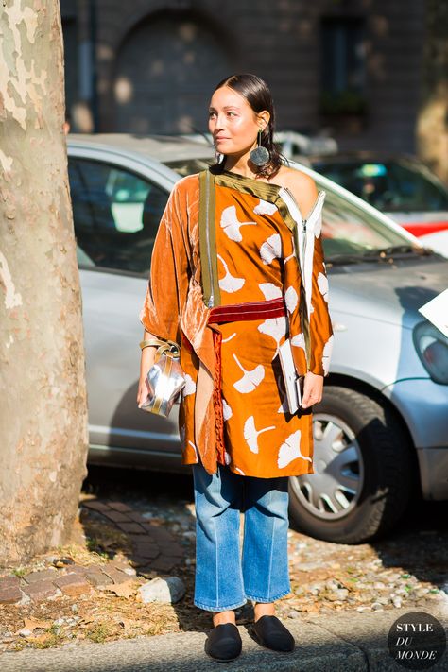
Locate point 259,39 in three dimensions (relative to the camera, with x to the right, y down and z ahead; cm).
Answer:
(68, -565, 3713)

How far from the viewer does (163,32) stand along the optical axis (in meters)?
36.9

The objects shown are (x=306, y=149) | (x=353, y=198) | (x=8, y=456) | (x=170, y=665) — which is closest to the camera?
(x=170, y=665)

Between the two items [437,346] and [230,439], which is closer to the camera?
[230,439]

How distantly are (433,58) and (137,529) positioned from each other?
16523 millimetres

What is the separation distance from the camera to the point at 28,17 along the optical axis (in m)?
6.96

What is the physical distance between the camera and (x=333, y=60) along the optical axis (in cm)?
3892

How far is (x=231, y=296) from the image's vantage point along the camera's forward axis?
6060 mm

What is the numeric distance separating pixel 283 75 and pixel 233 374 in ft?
105

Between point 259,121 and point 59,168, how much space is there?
127 centimetres

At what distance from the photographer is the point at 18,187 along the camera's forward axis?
6.97 metres

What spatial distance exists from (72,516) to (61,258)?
1.09 metres

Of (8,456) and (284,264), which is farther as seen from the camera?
(8,456)

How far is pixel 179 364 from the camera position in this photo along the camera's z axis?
6.26m

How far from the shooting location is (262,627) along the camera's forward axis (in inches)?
252

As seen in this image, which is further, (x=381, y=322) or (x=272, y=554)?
(x=381, y=322)

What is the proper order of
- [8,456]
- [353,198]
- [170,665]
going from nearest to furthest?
[170,665] < [8,456] < [353,198]

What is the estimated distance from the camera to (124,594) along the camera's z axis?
23.4 feet

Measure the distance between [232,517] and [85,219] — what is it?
3.63m

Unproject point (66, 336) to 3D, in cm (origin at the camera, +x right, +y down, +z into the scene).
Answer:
(-59, 0, 728)

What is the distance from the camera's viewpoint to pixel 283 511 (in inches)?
252

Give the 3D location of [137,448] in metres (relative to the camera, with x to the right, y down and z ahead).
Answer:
(-0.40, 0.52, 9.09)

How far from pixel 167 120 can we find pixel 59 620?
102ft
